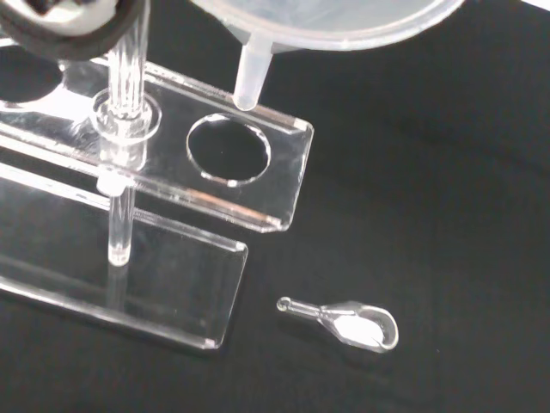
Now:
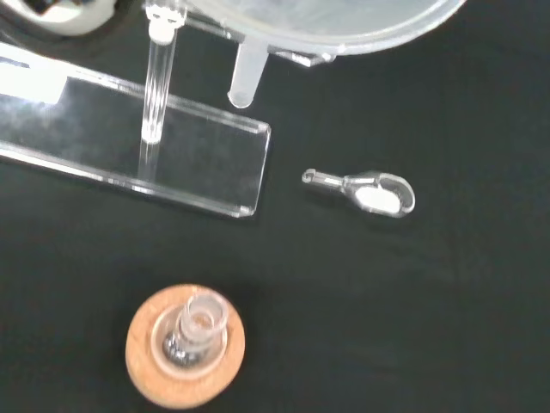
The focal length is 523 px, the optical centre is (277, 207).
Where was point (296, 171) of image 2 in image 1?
[272, 296]
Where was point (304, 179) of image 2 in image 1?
[279, 307]
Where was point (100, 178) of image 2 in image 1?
[60, 303]
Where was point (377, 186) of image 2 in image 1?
[357, 317]
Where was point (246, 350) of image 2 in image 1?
out of view
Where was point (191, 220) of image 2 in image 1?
[150, 353]
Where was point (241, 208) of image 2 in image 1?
[207, 341]
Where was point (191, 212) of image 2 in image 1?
[151, 343]
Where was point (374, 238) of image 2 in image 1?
[351, 377]
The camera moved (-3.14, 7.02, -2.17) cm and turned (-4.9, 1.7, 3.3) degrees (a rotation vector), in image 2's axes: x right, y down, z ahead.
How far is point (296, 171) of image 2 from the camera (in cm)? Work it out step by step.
Match in image 1: (272, 296)
Lens distortion: small
With the camera's turn undone = (272, 296) rotated by (4.9, -1.7, -3.3) degrees = (260, 251)
Shift in y = 251 - 171 = 80 px
Pixels from centre = 251 - 207 = 44 px
Depth = (focal length · move down - pixels from centre · move ahead) / shift = (523 · 7.02 - 44 · (-2.17)) / 80 = (3671.46 - (-95.48)) / 80 = 3766.94 / 80 = 47.1 cm
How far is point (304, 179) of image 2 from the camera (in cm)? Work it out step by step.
Match in image 1: (279, 307)
Lens distortion: small
With the camera's turn undone = (279, 307) rotated by (4.9, -1.7, -3.3) degrees = (268, 261)
Shift in y = 261 - 179 = 82 px
Pixels from centre = 261 - 207 = 54 px
Depth = (focal length · move down - pixels from centre · move ahead) / shift = (523 · 7.02 - 54 · (-2.17)) / 82 = (3671.46 - (-117.18)) / 82 = 3788.64 / 82 = 46.2 cm
